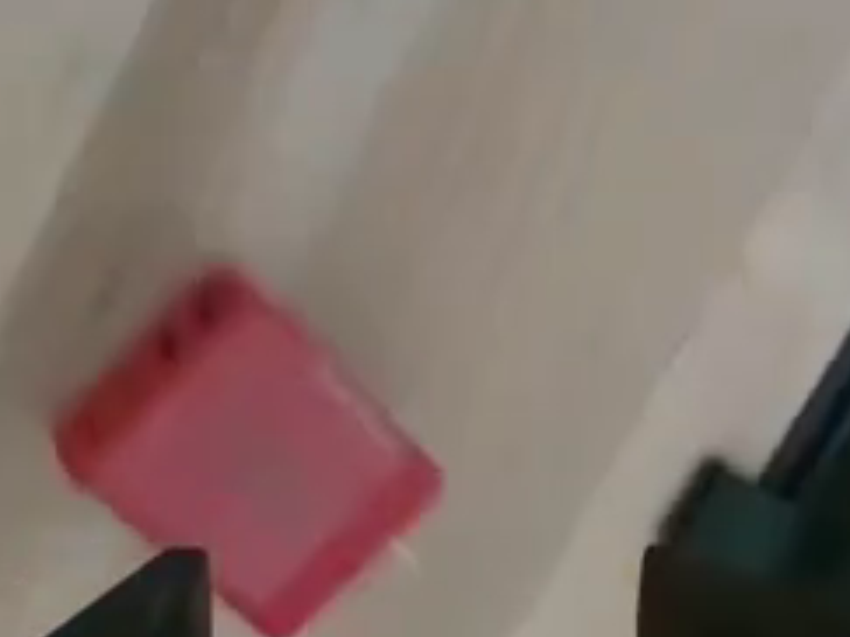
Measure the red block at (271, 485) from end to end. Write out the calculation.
Actual size ≈ 5.9 cm
Opposite edges: (133, 347), (358, 572)
Apparent size = √((358 − 133)² + (572 − 347)²) = 318 px
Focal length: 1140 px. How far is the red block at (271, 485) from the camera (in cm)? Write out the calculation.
Distance = focal length × actual size ÷ apparent size = 1140 × 5.9 ÷ 318 = 21.2 cm
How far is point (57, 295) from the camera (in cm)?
20.3
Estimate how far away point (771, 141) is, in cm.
24.9
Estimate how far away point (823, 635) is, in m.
0.083
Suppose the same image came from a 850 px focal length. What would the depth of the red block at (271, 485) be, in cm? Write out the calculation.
Distance = focal length × actual size ÷ apparent size = 850 × 5.9 ÷ 318 = 15.8 cm
